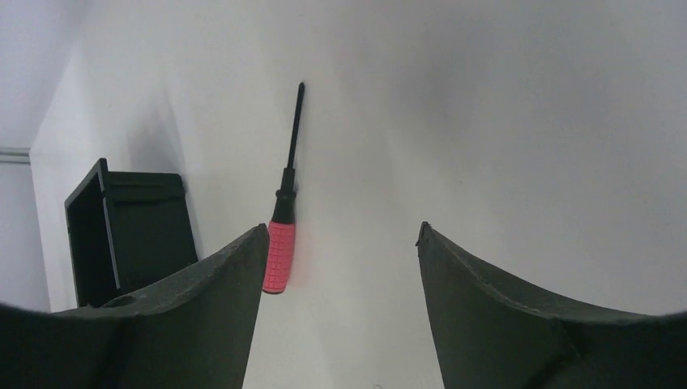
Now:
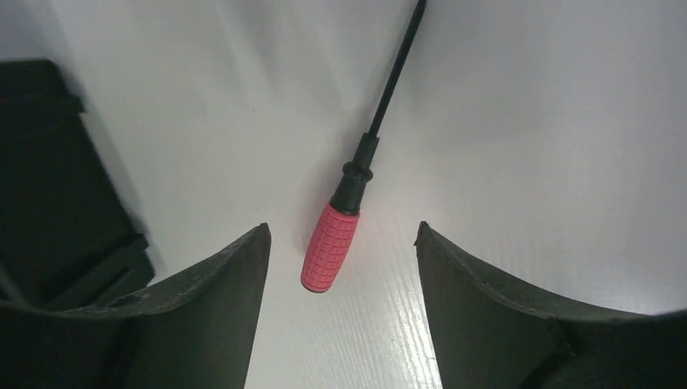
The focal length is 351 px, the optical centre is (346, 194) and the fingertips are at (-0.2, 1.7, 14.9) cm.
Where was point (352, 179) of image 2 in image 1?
[284, 200]
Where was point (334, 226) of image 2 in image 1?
[276, 233]
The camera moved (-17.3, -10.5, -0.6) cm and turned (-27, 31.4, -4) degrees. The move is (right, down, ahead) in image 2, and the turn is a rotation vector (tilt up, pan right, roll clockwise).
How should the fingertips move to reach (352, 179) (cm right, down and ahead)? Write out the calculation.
In image 1: (284, 200)
Lens distortion: small
Without the rotation = (284, 200) rotated by (27, -31.4, 4) degrees = (9, -29)
Parallax in x = 9 - 352 = -343 px
Pixels from centre = 9 - 346 = -337 px
Depth = (focal length × move right - pixels from centre × move ahead) / parallax = (351 × (-17.3) - (-337) × (-0.6)) / (-343) = (-6072.3 - 202.2) / (-343) = -6274.5 / (-343) = 18.3 cm
Right of the camera = (x - centre x) × depth / focal length = (352 - 346) × 18.3 / 351 = 0.3 cm
Down from the camera = (y - centre y) × depth / focal length = (179 - 194) × 18.3 / 351 = -0.8 cm
Offset = (right, down, depth) - fingertips = (0.3, -0.8, 18.3) - (-0.2, 1.7, 14.9) = (0.5, -2.5, 3.4) cm
Would closing now pinch that exact spot? no
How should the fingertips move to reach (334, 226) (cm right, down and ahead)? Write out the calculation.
In image 1: (276, 233)
Lens distortion: small
Without the rotation = (276, 233) rotated by (27, -31.4, 4) degrees = (3, 23)
Parallax in x = 3 - 334 = -331 px
Pixels from centre = 3 - 346 = -343 px
Depth = (focal length × move right - pixels from centre × move ahead) / parallax = (351 × (-17.3) - (-343) × (-0.6)) / (-331) = (-6072.3 - 205.8) / (-331) = -6278.1 / (-331) = 19.0 cm
Right of the camera = (x - centre x) × depth / focal length = (334 - 346) × 19.0 / 351 = -0.6 cm
Down from the camera = (y - centre y) × depth / focal length = (226 - 194) × 19.0 / 351 = 1.7 cm
Offset = (right, down, depth) - fingertips = (-0.6, 1.7, 19.0) - (-0.2, 1.7, 14.9) = (-0.4, 0.0, 4.1) cm
Would closing now pinch that exact spot? no
